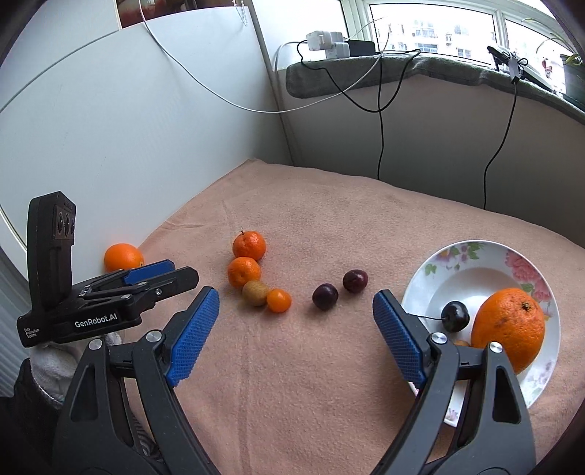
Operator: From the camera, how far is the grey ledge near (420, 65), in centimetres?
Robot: Roughly 26 cm
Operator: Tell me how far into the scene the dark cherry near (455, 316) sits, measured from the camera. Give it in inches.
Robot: Roughly 5 in
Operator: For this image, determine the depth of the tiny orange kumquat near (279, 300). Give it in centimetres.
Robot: Roughly 20 cm
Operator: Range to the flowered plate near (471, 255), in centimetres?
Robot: Roughly 17 cm
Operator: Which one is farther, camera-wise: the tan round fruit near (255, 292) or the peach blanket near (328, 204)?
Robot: The peach blanket
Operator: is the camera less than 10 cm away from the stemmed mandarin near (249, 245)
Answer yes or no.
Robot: No
